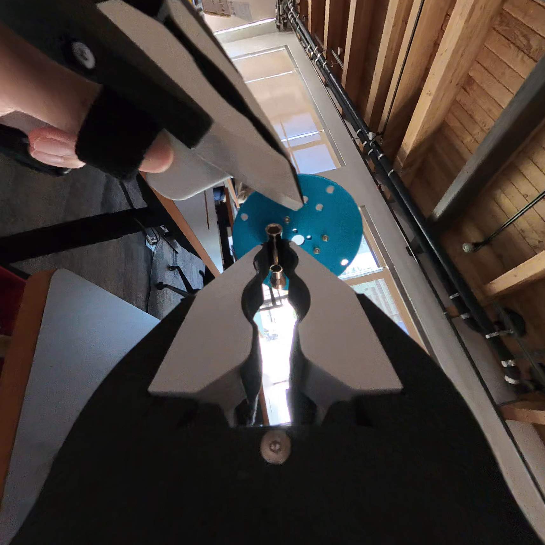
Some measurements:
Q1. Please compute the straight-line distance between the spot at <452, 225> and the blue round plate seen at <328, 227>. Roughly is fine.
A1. 13 ft

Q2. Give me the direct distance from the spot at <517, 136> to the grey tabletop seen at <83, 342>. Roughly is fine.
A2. 10 ft

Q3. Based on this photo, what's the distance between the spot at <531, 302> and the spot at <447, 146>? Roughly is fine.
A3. 7 ft

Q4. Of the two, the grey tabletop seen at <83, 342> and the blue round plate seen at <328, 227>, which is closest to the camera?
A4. the blue round plate

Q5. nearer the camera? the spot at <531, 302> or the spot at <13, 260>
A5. the spot at <13, 260>

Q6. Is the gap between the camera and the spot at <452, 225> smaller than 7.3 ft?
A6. no

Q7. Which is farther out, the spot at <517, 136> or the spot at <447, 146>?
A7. the spot at <447, 146>

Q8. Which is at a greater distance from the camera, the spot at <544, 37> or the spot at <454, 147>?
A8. the spot at <454, 147>

